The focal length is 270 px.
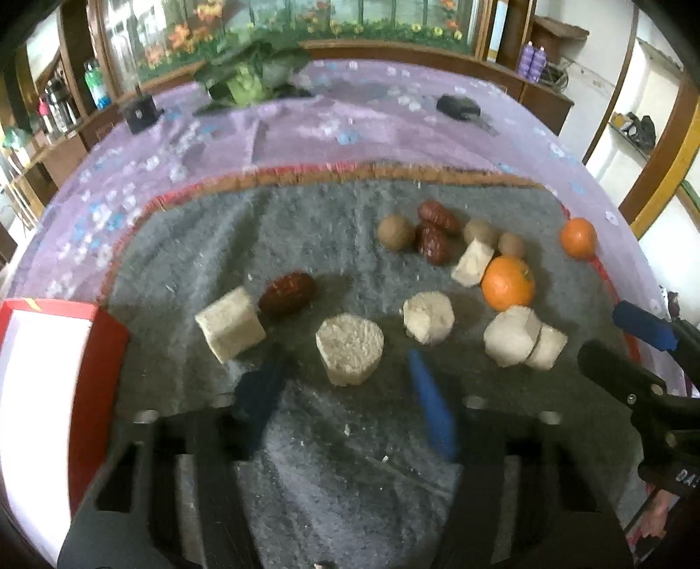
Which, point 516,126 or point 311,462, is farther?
point 516,126

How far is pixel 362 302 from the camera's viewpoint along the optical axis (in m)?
0.139

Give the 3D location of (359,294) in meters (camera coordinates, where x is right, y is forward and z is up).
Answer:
(0.007, 0.141, -0.005)

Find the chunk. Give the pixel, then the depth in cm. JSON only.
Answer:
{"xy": [349, 349], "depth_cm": 11.0}

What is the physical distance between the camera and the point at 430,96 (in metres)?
0.331

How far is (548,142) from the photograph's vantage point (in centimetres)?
27.8

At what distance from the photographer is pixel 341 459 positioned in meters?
0.097

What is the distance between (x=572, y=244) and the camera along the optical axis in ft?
0.485

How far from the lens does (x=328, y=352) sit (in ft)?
0.352

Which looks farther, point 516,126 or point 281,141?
point 516,126

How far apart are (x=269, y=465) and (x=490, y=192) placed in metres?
0.235

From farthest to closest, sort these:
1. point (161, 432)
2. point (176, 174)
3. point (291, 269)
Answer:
1. point (176, 174)
2. point (291, 269)
3. point (161, 432)

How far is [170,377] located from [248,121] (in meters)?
0.281

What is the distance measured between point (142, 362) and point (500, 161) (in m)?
0.348

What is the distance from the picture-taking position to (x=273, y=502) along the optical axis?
85 mm

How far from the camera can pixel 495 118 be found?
0.304 meters

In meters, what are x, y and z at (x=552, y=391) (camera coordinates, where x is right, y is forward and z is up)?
(0.117, 0.111, -0.060)

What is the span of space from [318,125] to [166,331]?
0.759 feet
